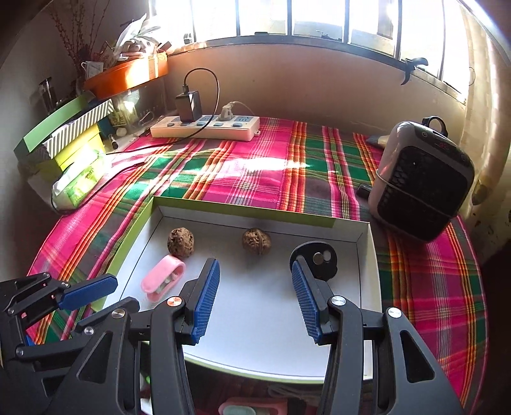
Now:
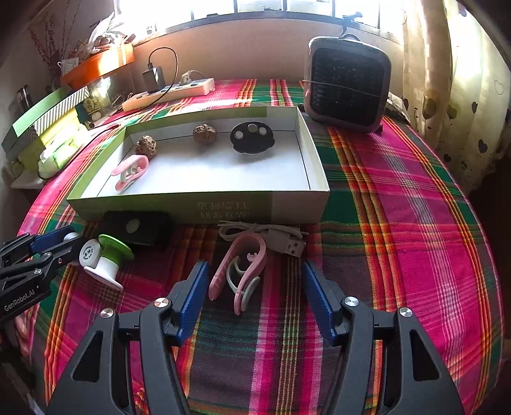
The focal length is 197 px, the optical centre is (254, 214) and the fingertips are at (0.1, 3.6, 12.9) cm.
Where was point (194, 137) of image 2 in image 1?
[243, 244]
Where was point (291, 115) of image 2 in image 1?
[359, 229]
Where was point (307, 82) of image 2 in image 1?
[383, 181]
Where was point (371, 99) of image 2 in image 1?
[442, 217]
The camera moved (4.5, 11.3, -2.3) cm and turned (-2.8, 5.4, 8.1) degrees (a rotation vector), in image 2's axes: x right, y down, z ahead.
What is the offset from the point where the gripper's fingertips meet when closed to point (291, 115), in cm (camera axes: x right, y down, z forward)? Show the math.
Same point in image 1: (359, 229)
Lens distortion: too large to triangulate
Estimated depth ≈ 21.4 cm
Right of the camera ≈ 4.5 cm
Down from the camera ≈ -12.0 cm
From the fingertips = (right, down, depth) − fingertips = (4.5, -12.0, 21.4) − (0.1, 3.6, 12.9) = (4.4, -15.6, 8.5) cm
Would closing now pinch that exact spot? no
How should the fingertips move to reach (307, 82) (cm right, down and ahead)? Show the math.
Same point in image 1: (383, 181)
Lens distortion: too large to triangulate
Estimated depth ≈ 21.2 cm
Right of the camera ≈ 7.1 cm
Down from the camera ≈ -17.6 cm
From the fingertips = (right, down, depth) − fingertips = (7.1, -17.6, 21.2) − (0.1, 3.6, 12.9) = (7.0, -21.2, 8.3) cm
Would closing now pinch that exact spot? no
